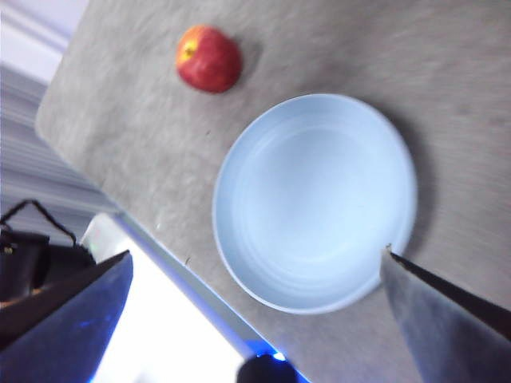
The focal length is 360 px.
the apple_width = 7.4 cm
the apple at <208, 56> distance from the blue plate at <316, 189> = 19.0 cm
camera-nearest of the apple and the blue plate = the blue plate
